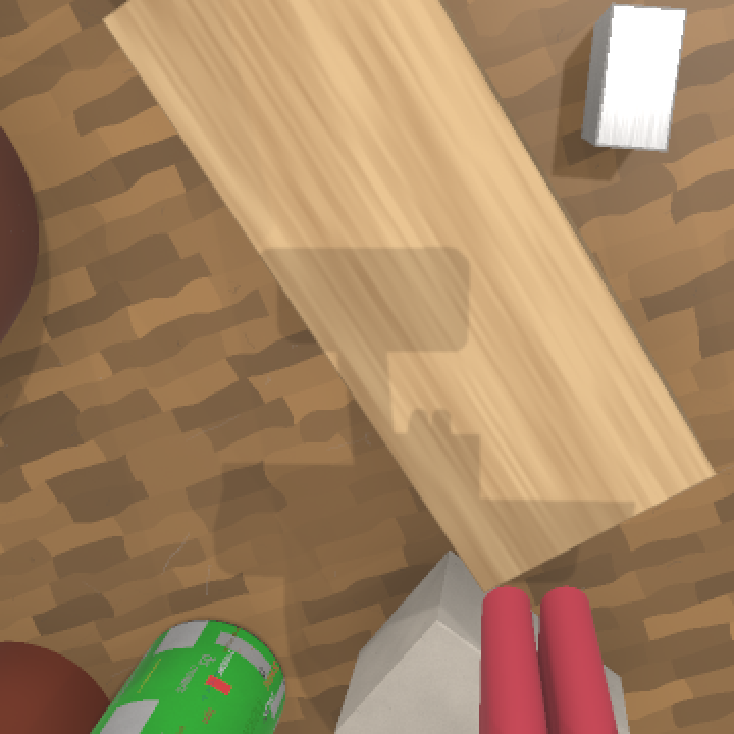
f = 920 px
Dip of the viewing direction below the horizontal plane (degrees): 71 degrees
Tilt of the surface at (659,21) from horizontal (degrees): 1 degree
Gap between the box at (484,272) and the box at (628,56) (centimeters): 1.8 centimeters
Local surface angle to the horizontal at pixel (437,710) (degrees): 0 degrees
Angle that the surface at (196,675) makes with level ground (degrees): 90 degrees
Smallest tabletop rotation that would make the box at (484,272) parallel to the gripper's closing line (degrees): 58 degrees
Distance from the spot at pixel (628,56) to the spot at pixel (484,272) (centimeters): 7.5 centimeters
